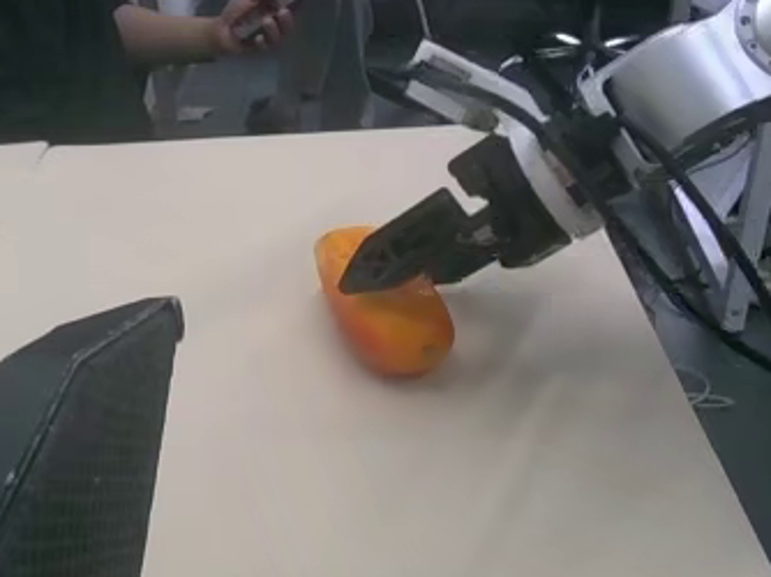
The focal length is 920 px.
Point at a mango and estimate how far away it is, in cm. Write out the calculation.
Pixel: (393, 326)
Edges: (335, 325), (426, 279)
Span in the image = √((426 - 335)² + (325 - 279)²) = 102 px
Actual span ≈ 5.3 cm
Depth = focal length × actual span / span in the image = 920 × 5.3 / 102 = 47.8 cm
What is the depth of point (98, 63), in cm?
104.8
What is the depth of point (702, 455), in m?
0.412
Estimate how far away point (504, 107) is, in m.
0.418
